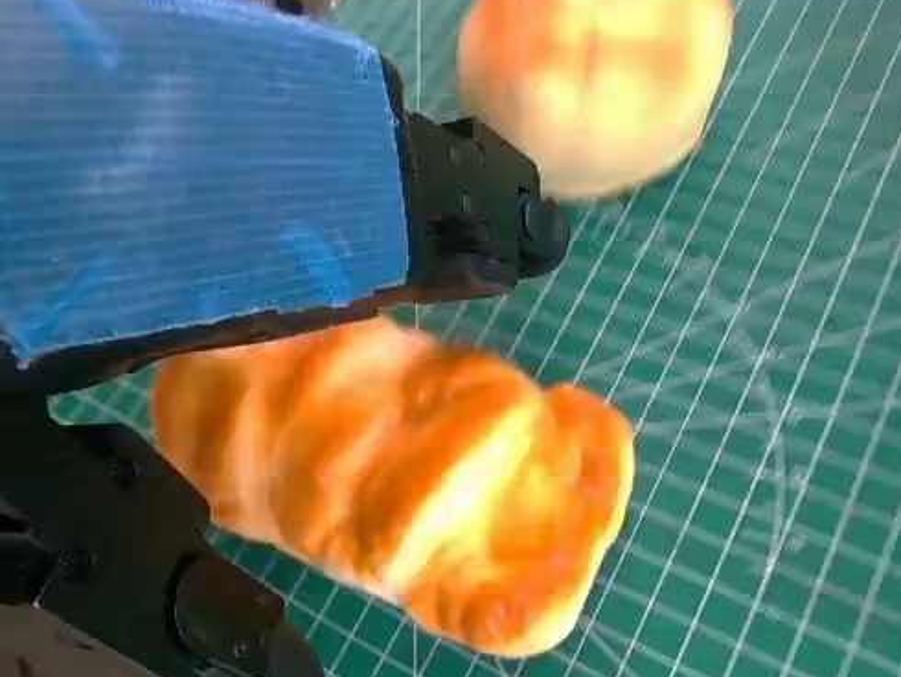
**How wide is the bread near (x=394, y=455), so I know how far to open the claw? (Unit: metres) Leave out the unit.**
0.057

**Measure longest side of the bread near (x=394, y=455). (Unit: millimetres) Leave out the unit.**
104

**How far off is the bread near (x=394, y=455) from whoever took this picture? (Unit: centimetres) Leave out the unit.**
14.5

